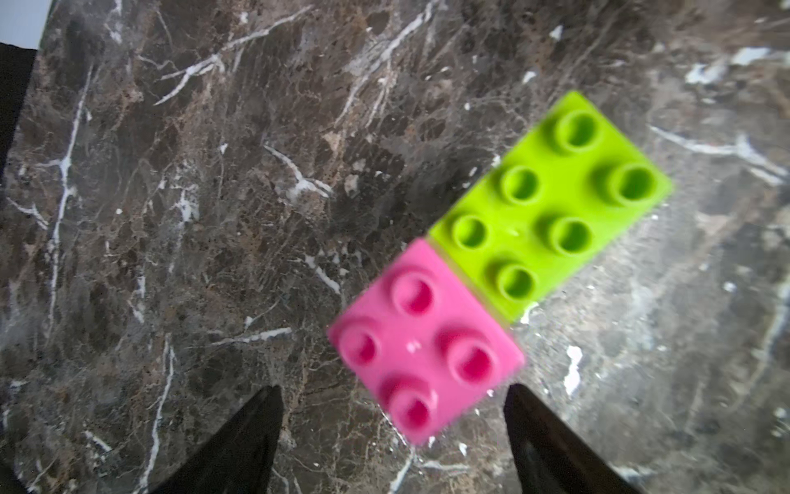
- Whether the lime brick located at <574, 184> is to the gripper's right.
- yep
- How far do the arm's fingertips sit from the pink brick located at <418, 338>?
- It's 5 centimetres.
